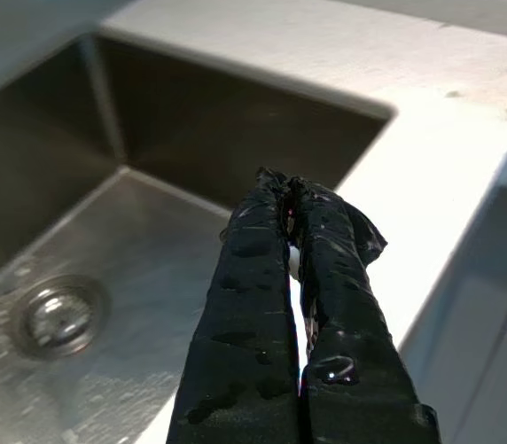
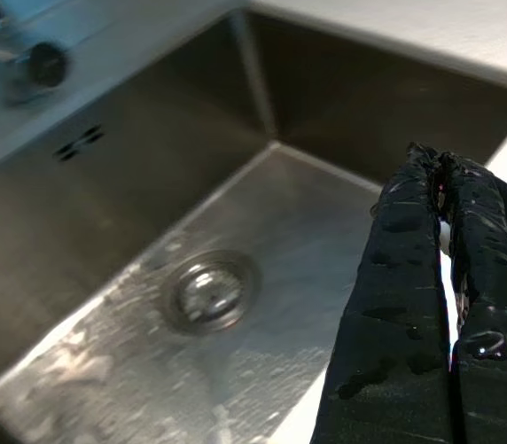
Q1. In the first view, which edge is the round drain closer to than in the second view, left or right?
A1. Left

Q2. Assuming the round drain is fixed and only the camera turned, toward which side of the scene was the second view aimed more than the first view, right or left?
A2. Left

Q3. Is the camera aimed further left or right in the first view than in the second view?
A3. Right

